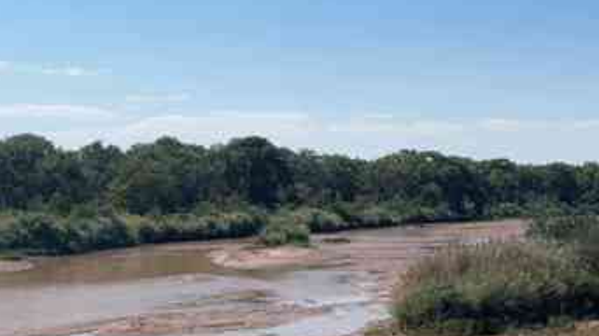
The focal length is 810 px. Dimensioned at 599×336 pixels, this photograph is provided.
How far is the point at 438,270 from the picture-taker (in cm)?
2386

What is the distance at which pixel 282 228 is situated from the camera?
59752mm

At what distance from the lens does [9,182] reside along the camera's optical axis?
236ft

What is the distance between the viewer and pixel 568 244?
25.9 metres

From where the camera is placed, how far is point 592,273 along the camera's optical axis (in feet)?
81.4

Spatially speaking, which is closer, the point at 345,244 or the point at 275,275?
the point at 275,275

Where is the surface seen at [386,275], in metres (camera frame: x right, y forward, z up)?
(4.29, 39.72, -5.35)

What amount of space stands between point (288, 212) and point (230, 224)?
8960 mm

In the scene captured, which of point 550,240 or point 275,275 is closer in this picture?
point 550,240

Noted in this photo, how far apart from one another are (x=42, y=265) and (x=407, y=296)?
3267cm

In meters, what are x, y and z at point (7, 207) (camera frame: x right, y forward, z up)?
(-25.90, 72.16, -3.55)

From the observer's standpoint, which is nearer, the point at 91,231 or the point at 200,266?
the point at 200,266

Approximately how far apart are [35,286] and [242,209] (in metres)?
41.2

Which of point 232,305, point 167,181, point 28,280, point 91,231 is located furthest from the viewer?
point 167,181

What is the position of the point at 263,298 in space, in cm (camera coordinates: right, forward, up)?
(-142, 3181, -518)

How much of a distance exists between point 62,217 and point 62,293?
2679 cm

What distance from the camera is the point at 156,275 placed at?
4171 cm

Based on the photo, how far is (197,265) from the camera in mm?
47563

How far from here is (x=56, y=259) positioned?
52435mm

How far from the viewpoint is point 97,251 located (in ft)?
192

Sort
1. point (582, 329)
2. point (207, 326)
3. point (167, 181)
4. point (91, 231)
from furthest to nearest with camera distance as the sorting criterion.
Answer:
point (167, 181)
point (91, 231)
point (207, 326)
point (582, 329)

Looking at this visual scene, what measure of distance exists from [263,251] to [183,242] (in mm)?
15823

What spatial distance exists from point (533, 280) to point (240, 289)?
15.2 m
